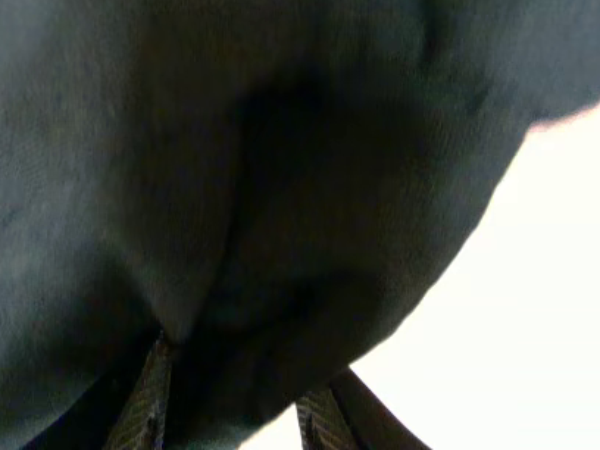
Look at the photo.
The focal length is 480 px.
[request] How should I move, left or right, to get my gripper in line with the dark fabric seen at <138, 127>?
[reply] left
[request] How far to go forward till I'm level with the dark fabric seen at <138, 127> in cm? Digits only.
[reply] 0.9
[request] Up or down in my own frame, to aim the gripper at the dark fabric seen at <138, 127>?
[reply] up
